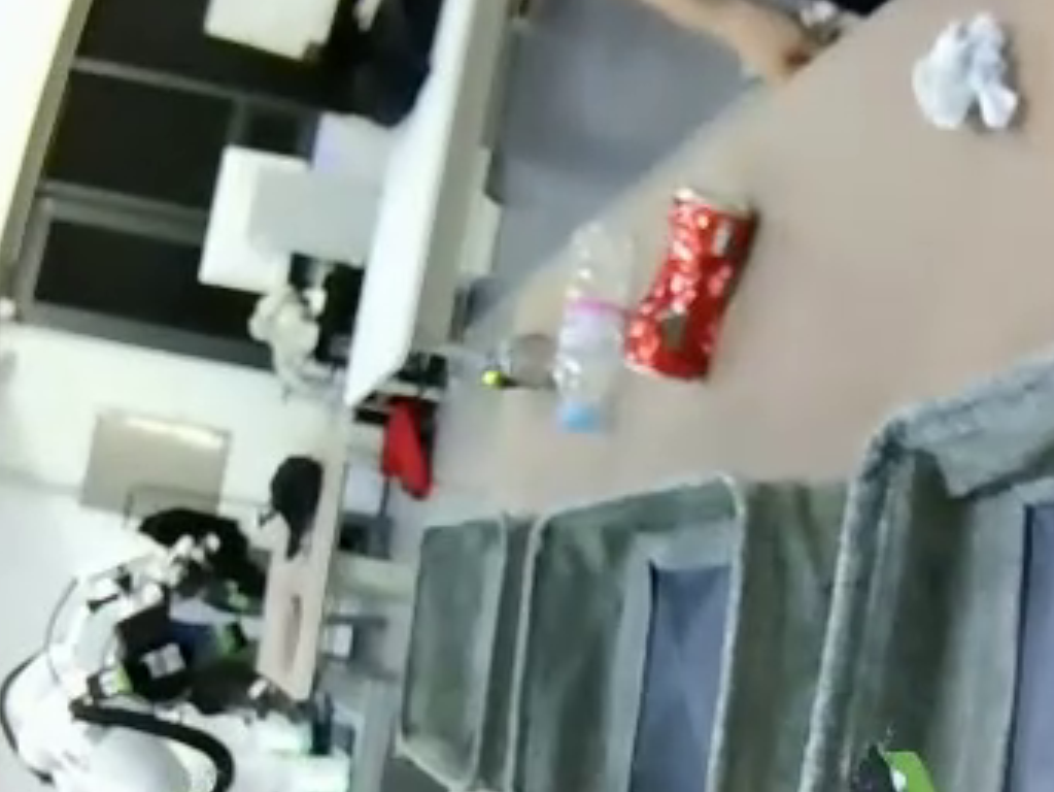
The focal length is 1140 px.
the crushed red can real-world length = 12.2 cm
the crushed red can - width = 4.9 cm
camera-to-crushed red can distance = 70.5 cm
